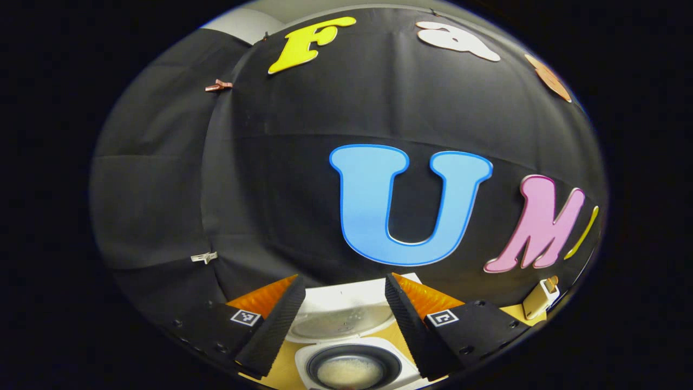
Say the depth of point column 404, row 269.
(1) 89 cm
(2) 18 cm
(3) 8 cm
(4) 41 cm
4

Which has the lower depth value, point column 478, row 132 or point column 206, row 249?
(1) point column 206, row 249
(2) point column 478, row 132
2

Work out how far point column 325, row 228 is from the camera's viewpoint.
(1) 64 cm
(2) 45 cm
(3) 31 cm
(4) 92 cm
2

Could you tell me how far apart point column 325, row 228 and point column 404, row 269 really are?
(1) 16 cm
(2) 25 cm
2

